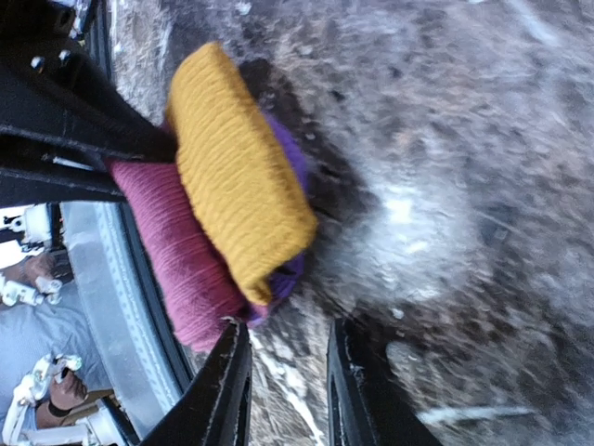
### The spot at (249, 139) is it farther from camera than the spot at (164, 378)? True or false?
false

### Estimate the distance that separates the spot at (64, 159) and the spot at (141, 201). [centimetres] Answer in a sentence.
I get 5.3 centimeters.

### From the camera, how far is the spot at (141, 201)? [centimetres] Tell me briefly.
Roughly 10.1 centimeters.

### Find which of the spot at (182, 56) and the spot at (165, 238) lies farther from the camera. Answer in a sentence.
The spot at (182, 56) is farther.

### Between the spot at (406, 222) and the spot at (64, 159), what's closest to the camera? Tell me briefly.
Looks like the spot at (406, 222).

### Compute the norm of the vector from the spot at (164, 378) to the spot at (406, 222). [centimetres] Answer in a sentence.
It comes to 23.3 centimeters.

